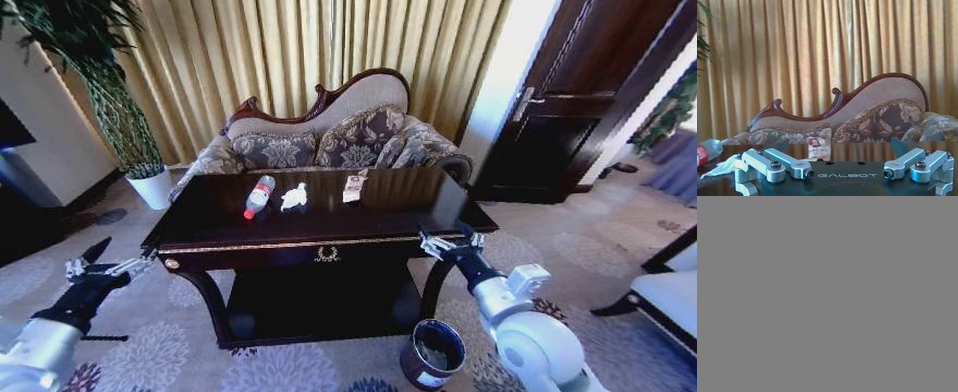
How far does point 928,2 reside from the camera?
7.683 feet

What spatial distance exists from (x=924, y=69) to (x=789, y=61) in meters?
1.544

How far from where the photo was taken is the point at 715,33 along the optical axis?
2630 mm

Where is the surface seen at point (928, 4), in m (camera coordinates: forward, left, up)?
(2.343, -1.114, 1.041)

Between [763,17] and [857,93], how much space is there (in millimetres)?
1495

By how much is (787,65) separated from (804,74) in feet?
0.798

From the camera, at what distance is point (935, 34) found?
92.89 inches

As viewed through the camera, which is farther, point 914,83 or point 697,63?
point 697,63

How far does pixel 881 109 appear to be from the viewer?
1.687 meters

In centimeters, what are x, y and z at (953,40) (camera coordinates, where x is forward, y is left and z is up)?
(234.9, -139.5, 63.7)

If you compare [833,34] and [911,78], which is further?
[833,34]

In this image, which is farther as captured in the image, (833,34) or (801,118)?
(833,34)

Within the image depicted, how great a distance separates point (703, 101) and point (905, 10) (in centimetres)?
266.0

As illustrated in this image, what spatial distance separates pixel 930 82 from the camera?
2.405 m

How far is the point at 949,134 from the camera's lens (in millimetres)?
1193

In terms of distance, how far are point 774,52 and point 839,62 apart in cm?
79.3

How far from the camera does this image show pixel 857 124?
67.65 inches

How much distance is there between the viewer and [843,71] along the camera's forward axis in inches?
97.70

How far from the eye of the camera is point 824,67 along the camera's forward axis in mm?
2518

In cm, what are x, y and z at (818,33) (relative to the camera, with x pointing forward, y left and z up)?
(248.9, 10.7, 74.9)

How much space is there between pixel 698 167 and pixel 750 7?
2.366 meters
